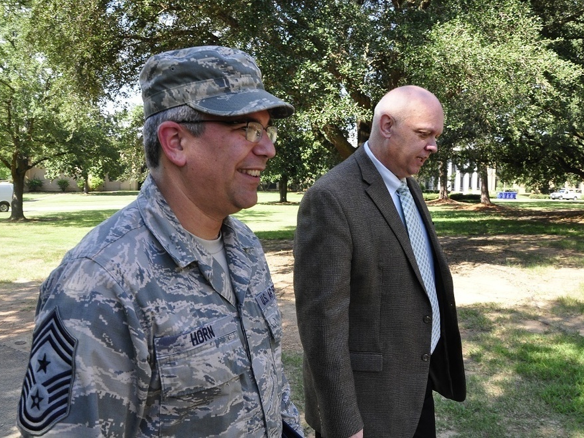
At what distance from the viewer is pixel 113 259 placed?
1.37m

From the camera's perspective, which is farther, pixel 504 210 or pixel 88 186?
pixel 88 186

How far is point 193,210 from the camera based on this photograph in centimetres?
164

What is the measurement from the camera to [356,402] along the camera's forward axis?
246 centimetres

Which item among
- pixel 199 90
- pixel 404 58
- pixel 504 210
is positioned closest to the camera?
pixel 199 90

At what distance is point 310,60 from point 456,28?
8.00 feet

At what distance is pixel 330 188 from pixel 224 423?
1.37m

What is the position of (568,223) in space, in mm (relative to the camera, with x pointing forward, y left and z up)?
(22585, -11262, -201)

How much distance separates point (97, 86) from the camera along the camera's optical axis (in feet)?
41.4

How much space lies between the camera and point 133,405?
4.44 feet

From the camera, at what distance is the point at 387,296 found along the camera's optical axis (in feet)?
8.35

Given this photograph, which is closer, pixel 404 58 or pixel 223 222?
pixel 223 222

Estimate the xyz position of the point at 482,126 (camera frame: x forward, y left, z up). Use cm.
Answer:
(1063, -365, 177)

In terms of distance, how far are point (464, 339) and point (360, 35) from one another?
5.41m

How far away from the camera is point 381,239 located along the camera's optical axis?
2.55 metres

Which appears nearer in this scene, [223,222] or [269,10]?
[223,222]

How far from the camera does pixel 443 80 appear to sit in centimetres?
917

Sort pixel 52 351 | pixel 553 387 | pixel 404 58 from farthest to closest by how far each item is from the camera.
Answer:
pixel 404 58
pixel 553 387
pixel 52 351

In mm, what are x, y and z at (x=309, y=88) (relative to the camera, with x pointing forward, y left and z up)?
(9223, -295, 2153)

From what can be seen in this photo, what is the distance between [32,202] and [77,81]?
34.1 meters

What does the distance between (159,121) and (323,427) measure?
5.13 feet

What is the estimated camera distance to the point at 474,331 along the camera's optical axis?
687cm

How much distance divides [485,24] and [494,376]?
21.5 feet
